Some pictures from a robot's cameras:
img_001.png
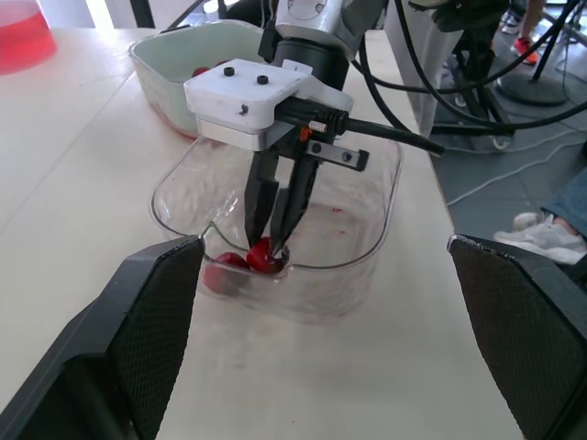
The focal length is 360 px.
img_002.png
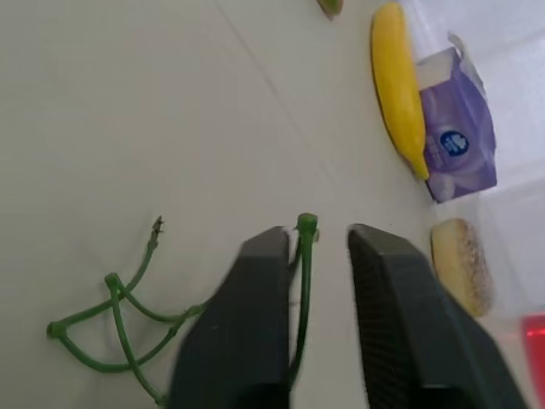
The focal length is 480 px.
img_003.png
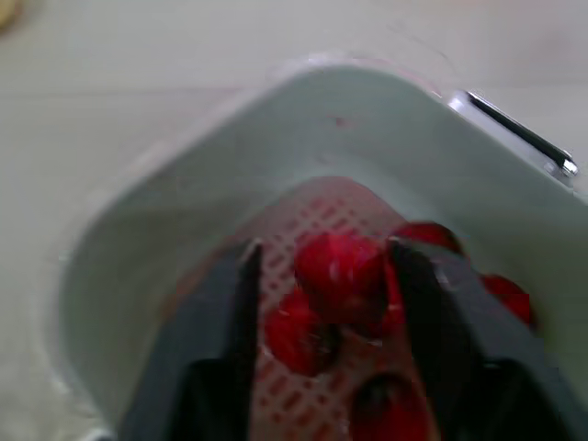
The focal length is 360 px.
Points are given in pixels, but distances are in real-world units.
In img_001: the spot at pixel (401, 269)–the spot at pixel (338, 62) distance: 6.0 inches
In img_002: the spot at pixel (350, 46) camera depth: 14.8 inches
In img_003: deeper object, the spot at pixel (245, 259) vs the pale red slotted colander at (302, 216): The pale red slotted colander at (302, 216)
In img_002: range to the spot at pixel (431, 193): 18.7 inches
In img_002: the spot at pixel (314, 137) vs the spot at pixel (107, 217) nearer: The spot at pixel (107, 217)
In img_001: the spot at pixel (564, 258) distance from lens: 40.8 inches
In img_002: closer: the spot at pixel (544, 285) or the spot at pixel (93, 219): The spot at pixel (93, 219)
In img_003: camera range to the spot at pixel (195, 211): 5.4 inches
